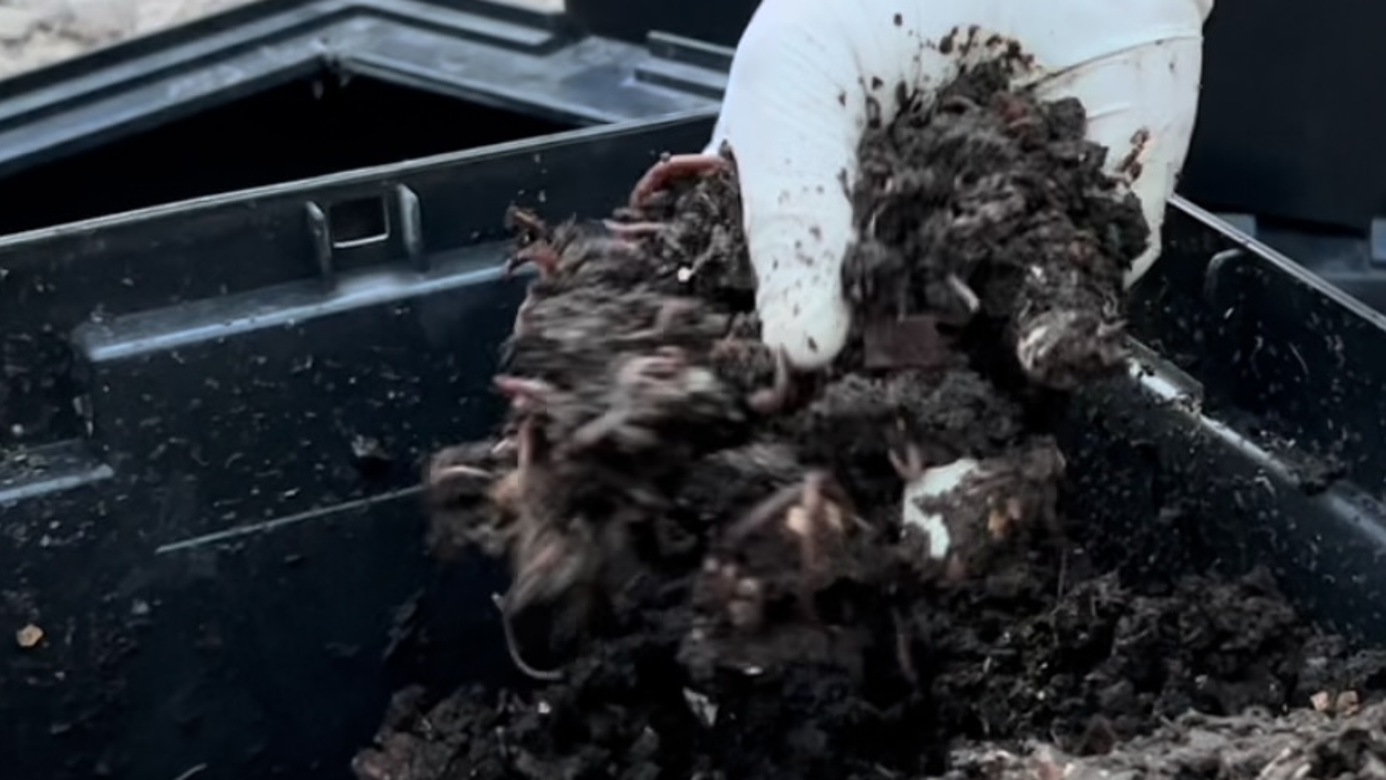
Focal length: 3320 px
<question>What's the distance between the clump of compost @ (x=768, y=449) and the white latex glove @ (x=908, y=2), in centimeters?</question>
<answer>12.3 cm</answer>
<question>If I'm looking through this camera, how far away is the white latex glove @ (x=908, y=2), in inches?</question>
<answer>31.2 in</answer>
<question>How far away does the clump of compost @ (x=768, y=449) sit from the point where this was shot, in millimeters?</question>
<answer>738 mm</answer>
